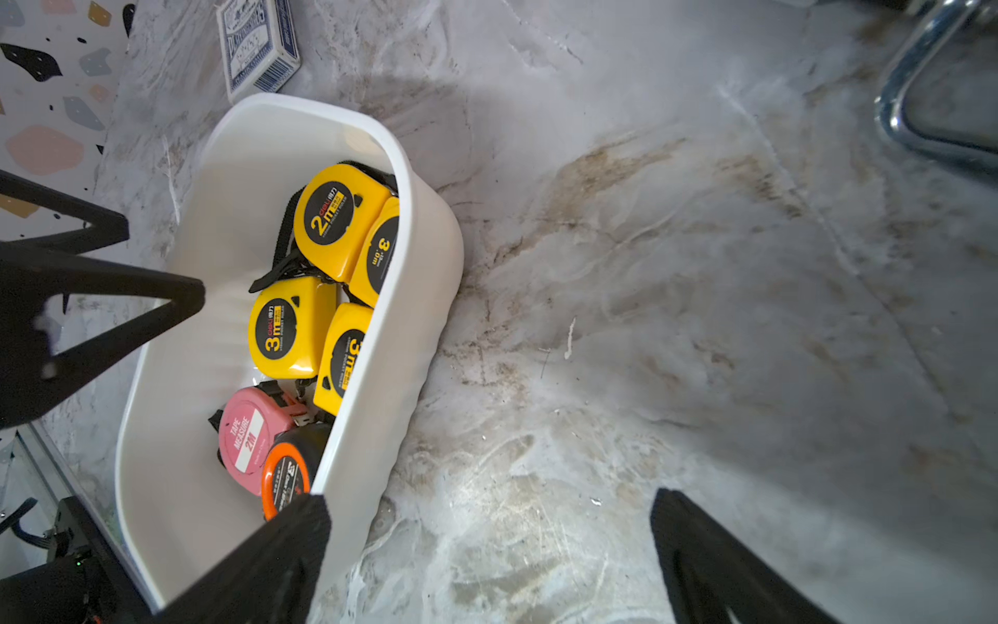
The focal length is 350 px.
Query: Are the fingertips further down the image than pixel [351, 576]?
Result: no
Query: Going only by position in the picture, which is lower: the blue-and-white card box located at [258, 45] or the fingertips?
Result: the fingertips
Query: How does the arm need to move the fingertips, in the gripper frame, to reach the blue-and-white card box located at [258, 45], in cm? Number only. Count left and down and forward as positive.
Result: (18.2, -13.7, 26.1)
